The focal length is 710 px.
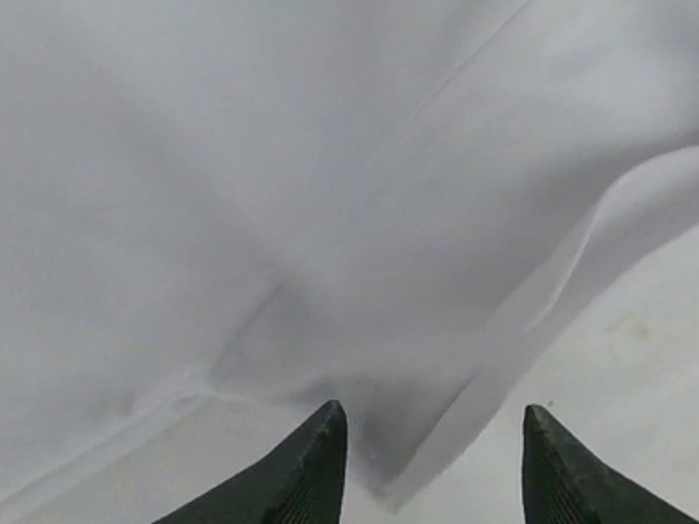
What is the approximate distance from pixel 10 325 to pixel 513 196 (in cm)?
12.1

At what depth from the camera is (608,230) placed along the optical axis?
17.8 cm

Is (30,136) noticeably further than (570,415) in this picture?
No

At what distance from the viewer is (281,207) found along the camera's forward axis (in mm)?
171

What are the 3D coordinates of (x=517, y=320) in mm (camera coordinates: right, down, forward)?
(43, 15, 178)

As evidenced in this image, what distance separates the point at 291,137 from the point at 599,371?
0.103m

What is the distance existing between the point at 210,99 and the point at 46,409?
81 mm

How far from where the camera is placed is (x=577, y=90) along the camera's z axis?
0.177 meters

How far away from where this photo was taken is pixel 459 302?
0.178m

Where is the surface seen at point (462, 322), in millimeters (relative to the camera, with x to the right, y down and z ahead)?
(29, 15, 178)

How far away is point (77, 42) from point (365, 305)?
0.084 m

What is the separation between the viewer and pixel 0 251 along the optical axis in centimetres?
16.5

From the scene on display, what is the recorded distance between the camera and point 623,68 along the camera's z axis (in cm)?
17.8

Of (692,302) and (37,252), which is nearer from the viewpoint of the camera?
(37,252)

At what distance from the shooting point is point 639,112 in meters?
0.180

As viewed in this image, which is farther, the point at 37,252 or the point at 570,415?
the point at 570,415

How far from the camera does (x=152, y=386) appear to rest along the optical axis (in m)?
0.174

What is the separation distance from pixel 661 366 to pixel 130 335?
14.1 centimetres

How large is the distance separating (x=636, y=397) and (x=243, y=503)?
0.138 meters

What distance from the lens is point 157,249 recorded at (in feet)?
0.555

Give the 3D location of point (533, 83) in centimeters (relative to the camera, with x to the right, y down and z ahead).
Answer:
(4.5, -4.3, 17.4)
